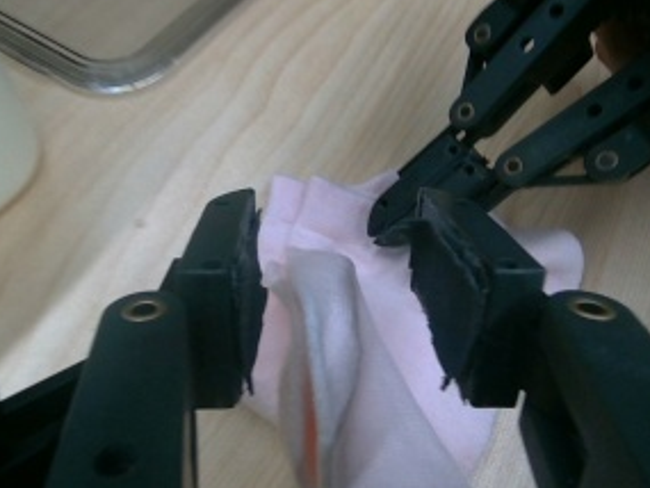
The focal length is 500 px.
Which is at less depth: the surface at (x=83, y=176) or the surface at (x=470, y=106)? -> surface at (x=470, y=106)
Which is at less depth: the surface at (x=231, y=468) or the surface at (x=628, y=277)? -> surface at (x=231, y=468)
Which is at less depth: the surface at (x=564, y=96) or the surface at (x=539, y=14)? -> surface at (x=539, y=14)
Checking: how far is the surface at (x=516, y=315) from my camera right now in inches? Leave out the unit. -> 2.8
